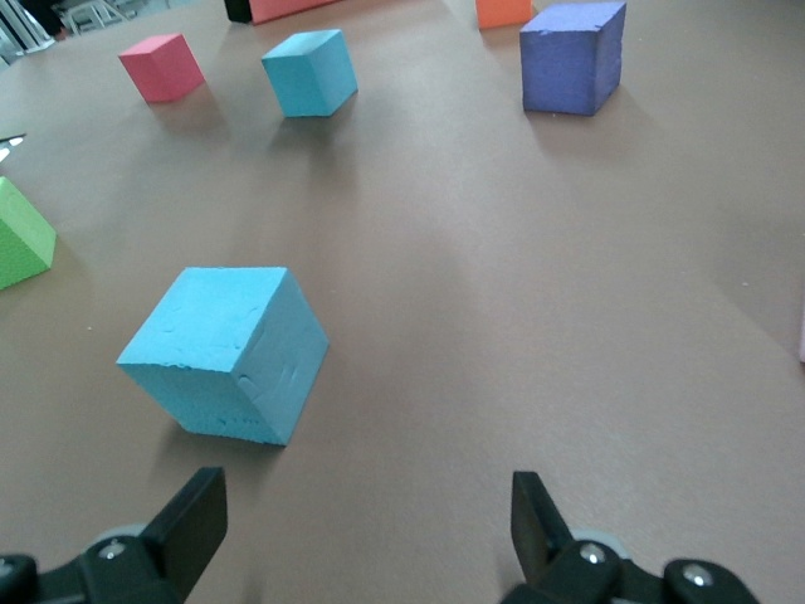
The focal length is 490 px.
In this picture, how far from the camera is the small sky-blue foam cube at 311,76?
Answer:
about 45.3 cm
Is the lime-green cube at 27,233 still farther away than 32 cm along the line the tool tip is pointing? Write 1 for yes and 0 for no.
Answer:
0
What's the distance from the claw tips to the block at 228,352?
Answer:
about 7.8 cm
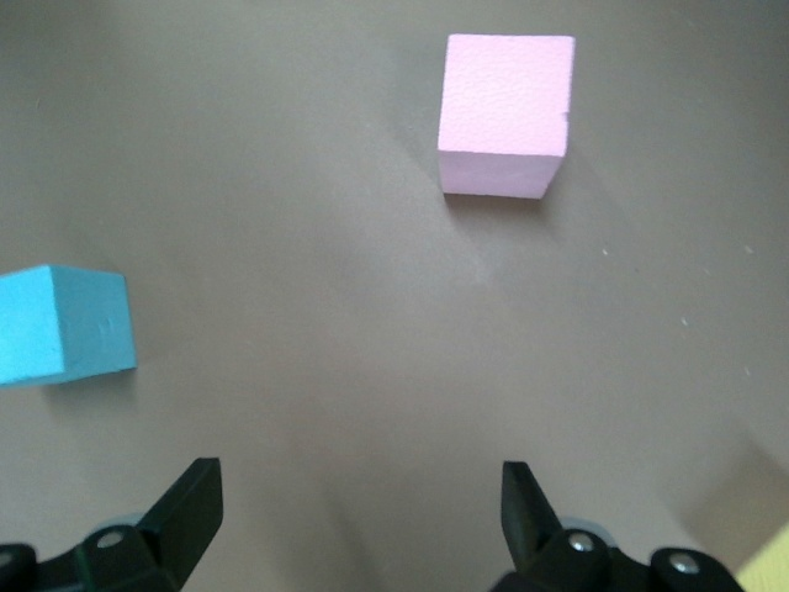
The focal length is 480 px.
In this picture, how far from the camera is the block at 506,104?
Answer:
about 22.7 cm
